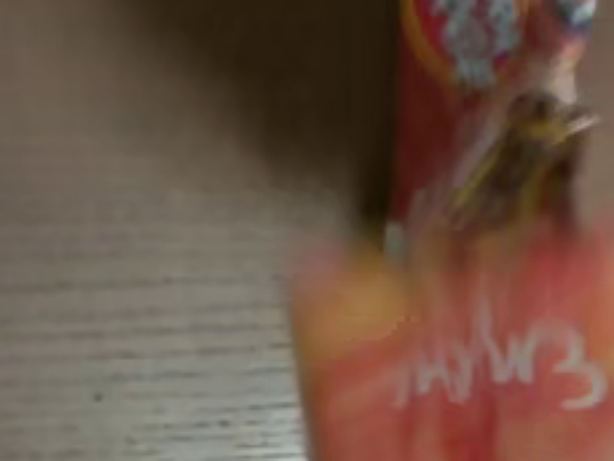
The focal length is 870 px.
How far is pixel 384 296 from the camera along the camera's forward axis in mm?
85

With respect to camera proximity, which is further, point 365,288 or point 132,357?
point 132,357

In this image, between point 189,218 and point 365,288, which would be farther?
point 189,218

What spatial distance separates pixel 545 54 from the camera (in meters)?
0.14

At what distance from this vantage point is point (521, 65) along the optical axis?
14.1cm

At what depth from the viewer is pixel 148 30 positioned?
0.563ft

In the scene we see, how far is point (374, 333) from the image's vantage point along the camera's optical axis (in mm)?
85

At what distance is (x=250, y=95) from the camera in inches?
6.85

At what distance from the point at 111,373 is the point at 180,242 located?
0.099 ft

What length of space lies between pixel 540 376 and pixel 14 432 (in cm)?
13.2

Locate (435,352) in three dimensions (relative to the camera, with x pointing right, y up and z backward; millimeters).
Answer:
(12, -12, -83)

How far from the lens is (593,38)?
0.17 metres

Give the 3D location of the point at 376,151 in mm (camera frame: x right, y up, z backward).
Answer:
(14, 15, -176)

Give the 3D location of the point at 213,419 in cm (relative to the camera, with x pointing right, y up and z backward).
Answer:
(-1.9, -3.9, -18.6)

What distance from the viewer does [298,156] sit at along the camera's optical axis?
0.18 meters

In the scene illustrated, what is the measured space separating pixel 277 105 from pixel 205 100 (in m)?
0.01

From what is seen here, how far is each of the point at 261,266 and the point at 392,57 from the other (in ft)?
0.16

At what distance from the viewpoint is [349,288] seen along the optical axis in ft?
0.28

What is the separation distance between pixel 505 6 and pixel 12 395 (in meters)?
0.12

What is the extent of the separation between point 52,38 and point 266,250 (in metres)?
0.05

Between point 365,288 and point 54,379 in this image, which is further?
point 54,379
